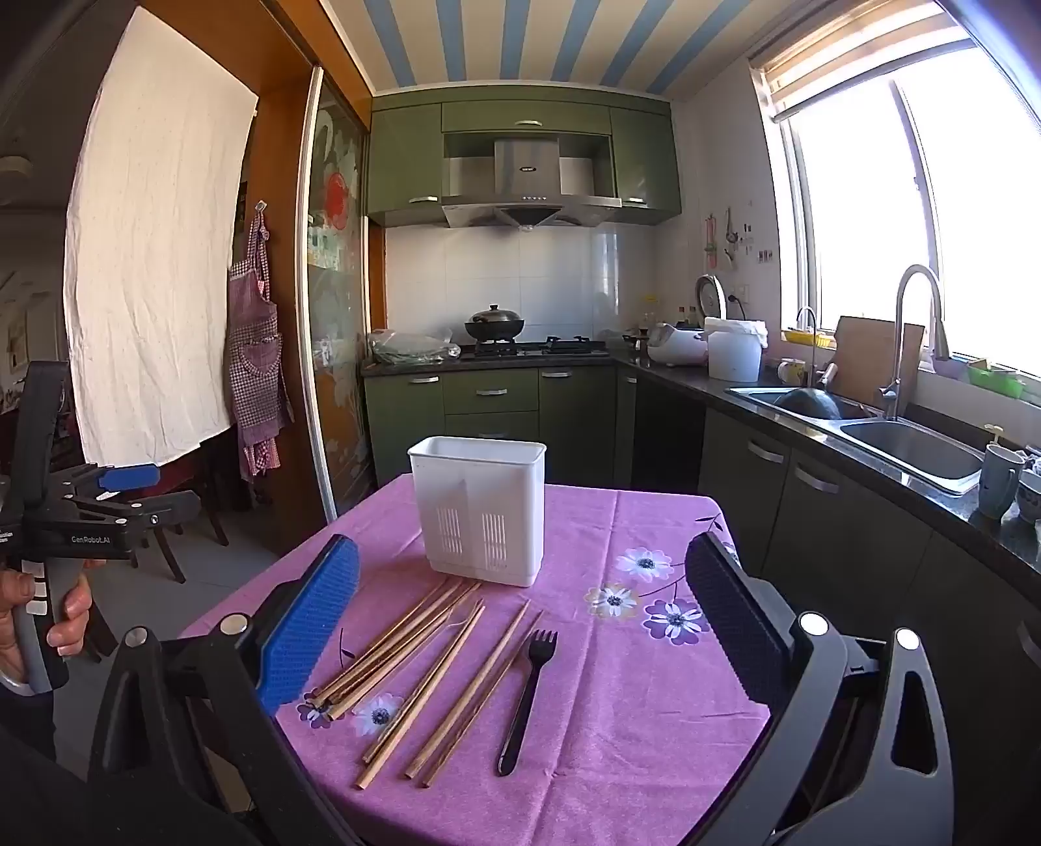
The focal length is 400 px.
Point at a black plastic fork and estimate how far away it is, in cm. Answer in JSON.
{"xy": [544, 644], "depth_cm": 33.5}
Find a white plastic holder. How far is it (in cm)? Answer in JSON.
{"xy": [479, 489], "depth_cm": 40.9}
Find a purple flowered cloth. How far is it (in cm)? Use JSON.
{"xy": [645, 721], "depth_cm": 24.8}
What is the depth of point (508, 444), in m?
0.449
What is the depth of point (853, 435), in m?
0.702
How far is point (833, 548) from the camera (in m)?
0.564
